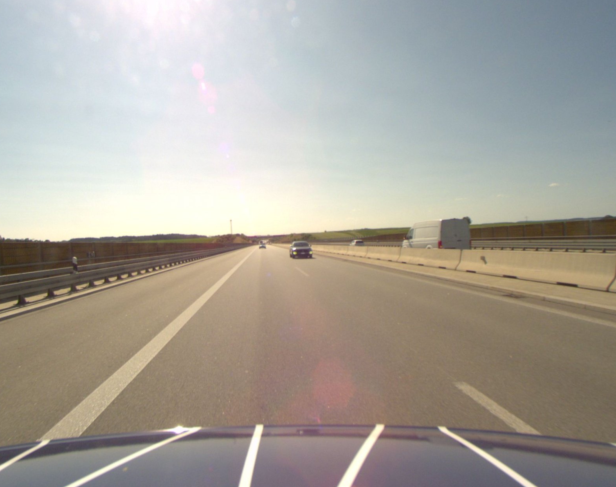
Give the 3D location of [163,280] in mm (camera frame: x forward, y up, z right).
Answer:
(16146, -1739, -7000)

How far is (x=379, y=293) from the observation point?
1094 centimetres

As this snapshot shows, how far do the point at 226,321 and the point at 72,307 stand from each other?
5.17m

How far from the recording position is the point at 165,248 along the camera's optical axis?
26861 millimetres

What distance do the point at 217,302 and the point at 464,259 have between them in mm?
9578

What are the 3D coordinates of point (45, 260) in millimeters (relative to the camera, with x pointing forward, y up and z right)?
(11395, -590, -9342)

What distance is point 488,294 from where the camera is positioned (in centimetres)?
1048

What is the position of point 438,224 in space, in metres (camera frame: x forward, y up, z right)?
(22.29, 1.08, 7.39)

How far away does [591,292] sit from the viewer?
9.03 metres

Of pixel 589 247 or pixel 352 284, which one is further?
pixel 589 247

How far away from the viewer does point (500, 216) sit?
63.0 feet

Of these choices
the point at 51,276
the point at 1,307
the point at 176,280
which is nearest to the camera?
the point at 1,307

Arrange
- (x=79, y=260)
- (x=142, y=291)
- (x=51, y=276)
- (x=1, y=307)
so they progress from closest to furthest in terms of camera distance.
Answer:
(x=1, y=307) < (x=51, y=276) < (x=142, y=291) < (x=79, y=260)

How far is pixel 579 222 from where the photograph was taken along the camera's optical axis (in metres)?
27.9

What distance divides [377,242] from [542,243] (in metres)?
37.7

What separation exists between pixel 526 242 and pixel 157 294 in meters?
31.5

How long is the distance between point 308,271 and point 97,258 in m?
10.5

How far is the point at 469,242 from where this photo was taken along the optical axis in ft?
63.0

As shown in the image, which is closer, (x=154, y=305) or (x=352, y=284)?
(x=154, y=305)

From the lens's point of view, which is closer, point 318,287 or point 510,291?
point 510,291

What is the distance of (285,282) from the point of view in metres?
14.5

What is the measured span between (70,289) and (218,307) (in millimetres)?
7498

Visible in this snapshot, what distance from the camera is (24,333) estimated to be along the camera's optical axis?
20.7 feet
